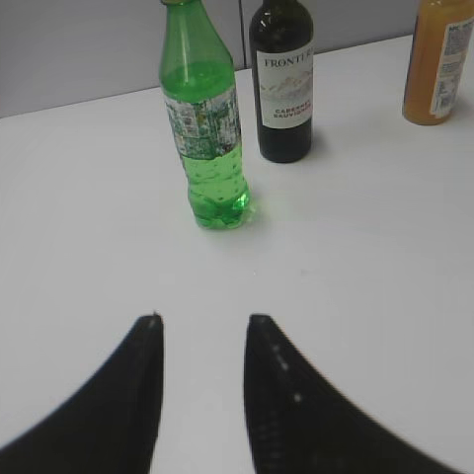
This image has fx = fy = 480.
Q: If a robot told to pick up whichever of the dark wine bottle seen at x=283, y=84 or the sprite seen at x=206, y=128 is on the right grabbed the wrong one, which did it grab?
[A] the sprite [B] the dark wine bottle
A: A
Q: Which direction, as seen by the camera, would carry the sprite seen at x=206, y=128 toward the dark wine bottle seen at x=283, y=84 rather than away from it: left or right?
[A] left [B] right
A: B
